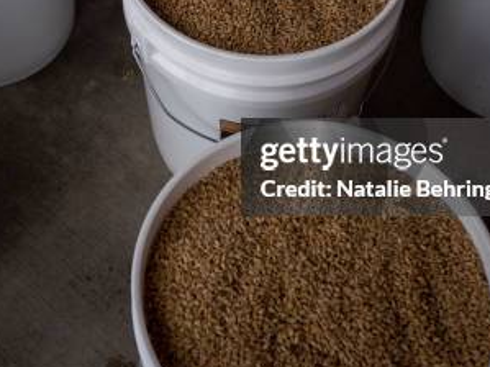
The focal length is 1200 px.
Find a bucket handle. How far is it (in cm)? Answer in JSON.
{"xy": [172, 115], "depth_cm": 133.5}
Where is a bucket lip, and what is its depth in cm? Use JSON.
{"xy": [292, 56], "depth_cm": 115.6}
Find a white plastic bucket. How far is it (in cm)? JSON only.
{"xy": [248, 77], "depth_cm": 118.0}
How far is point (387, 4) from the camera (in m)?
1.206
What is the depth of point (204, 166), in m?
1.149
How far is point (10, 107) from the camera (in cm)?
158.6
